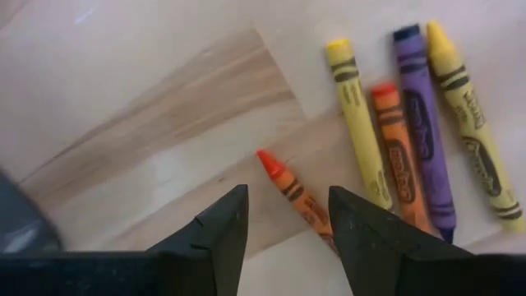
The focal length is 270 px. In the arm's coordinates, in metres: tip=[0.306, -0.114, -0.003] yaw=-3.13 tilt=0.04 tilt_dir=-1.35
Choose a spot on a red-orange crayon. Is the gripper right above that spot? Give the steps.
Red-orange crayon: at (283, 185)
Where the gripper would land: (289, 195)
Offset right in the image ≈ -0.002 m
Offset up in the image ≈ 0.004 m
Image right, in the arm's axes = (cos(yaw), sin(yaw)) = (cos(-3.13), sin(-3.13)) = (-1.000, -0.012)
Image up, in the arm's axes = (-sin(yaw), cos(yaw)) = (0.012, -1.000)
Move = offset right × image right + offset up × image up = -0.002 × (-1.000, -0.012) + 0.004 × (0.012, -1.000) = (0.002, -0.004) m
New position = tip + move = (0.306, -0.114) + (0.002, -0.004) = (0.308, -0.118) m
Distance to move = √(0.002² + (-0.004)²) = 0.004 m
Lined up (within 0.02 m)? 0.004 < 0.02, so yes
